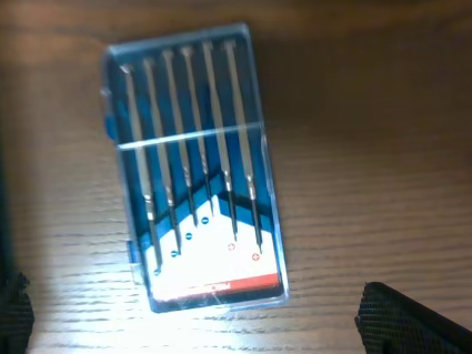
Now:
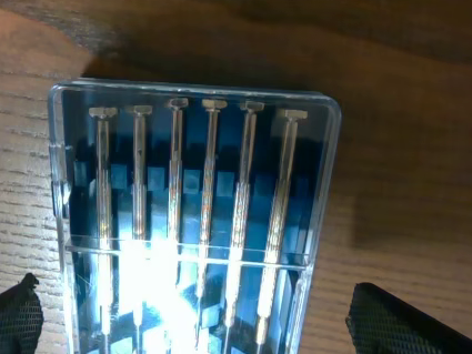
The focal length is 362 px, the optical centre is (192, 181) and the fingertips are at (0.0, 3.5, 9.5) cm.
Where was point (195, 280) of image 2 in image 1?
[200, 162]
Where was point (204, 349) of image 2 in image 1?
[218, 212]
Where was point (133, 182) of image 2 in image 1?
[151, 107]
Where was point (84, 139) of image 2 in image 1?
[119, 87]
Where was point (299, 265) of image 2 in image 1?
[256, 122]
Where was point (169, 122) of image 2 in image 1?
[164, 66]
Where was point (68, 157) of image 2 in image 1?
[111, 97]
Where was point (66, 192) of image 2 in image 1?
[112, 122]
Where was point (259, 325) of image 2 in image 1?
[249, 184]
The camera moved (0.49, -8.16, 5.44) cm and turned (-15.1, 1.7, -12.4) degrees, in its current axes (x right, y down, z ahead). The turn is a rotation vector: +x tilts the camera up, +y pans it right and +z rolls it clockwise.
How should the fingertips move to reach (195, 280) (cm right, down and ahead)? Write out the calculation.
In image 1: (200, 162)
Lens distortion: small
Corrected for the turn = (200, 162) rotated by (15.1, -1.7, 12.4) degrees = (204, 65)
Parallax in y = 65 - 280 = -215 px
Pixels from centre = 65 - 181 = -116 px
Depth = (focal length * move down - pixels from centre * move ahead) / parallax = (362 * (-8.16) - (-116) * 5.44) / (-215) = (-2953.92 - (-631.04)) / (-215) = -2322.88 / (-215) = 10.8 cm
Right of the camera = (x - centre x) * depth / focal length = (195 - 192) * 10.8 / 362 = 0.1 cm
Down from the camera = (y - centre y) * depth / focal length = (280 - 181) * 10.8 / 362 = 3.0 cm
Offset = (right, down, depth) - fingertips = (0.1, 3.0, 10.8) - (0.0, 3.5, 9.5) = (0.1, -0.5, 1.3) cm
Is that point where the fingertips would close? maybe
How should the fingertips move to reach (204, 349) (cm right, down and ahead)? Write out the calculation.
In image 1: (218, 212)
Lens distortion: small
Corrected for the turn = (218, 212) rotated by (15.1, -1.7, 12.4) degrees = (211, 120)
Parallax in y = 120 - 349 = -229 px
Pixels from centre = 120 - 181 = -61 px
Depth = (focal length * move down - pixels from centre * move ahead) / parallax = (362 * (-8.16) - (-61) * 5.44) / (-229) = (-2953.92 - (-331.84)) / (-229) = -2622.08 / (-229) = 11.5 cm
Right of the camera = (x - centre x) * depth / focal length = (204 - 192) * 11.5 / 362 = 0.4 cm
Down from the camera = (y - centre y) * depth / focal length = (349 - 181) * 11.5 / 362 = 5.3 cm
Offset = (right, down, depth) - fingertips = (0.4, 5.3, 11.5) - (0.0, 3.5, 9.5) = (0.4, 1.8, 2.0) cm
Is that point where the fingertips would close? no
